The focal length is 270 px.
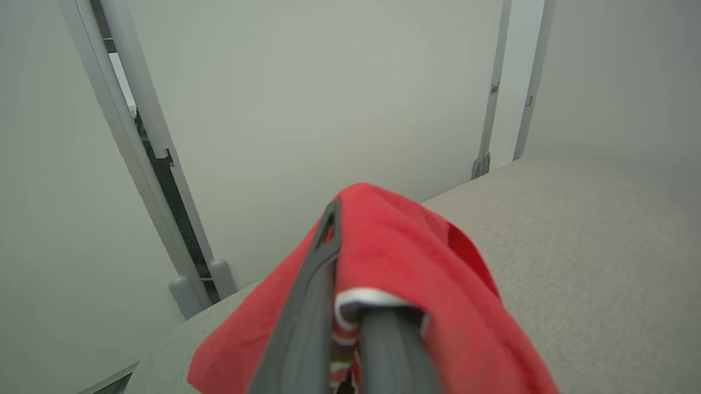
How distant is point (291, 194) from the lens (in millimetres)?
635

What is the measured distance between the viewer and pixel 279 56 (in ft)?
1.638

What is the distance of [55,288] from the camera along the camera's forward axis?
0.420 metres

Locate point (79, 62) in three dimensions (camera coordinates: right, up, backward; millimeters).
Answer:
(-376, 187, -352)

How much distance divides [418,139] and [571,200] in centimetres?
44.0

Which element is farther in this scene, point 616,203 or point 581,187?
point 581,187

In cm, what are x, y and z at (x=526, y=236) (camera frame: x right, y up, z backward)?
(26.6, -6.2, -39.3)

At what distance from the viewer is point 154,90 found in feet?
1.354

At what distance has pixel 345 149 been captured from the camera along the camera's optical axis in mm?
676

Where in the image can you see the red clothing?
(399, 241)

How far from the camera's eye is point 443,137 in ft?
2.956

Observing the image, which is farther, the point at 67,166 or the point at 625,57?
the point at 625,57

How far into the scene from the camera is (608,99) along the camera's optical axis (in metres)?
0.728

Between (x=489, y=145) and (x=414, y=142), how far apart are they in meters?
0.453

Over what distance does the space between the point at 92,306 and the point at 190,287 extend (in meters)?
0.163

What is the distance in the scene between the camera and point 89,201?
0.413 meters

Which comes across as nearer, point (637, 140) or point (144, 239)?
point (144, 239)

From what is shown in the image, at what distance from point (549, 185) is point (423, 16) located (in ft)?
1.624
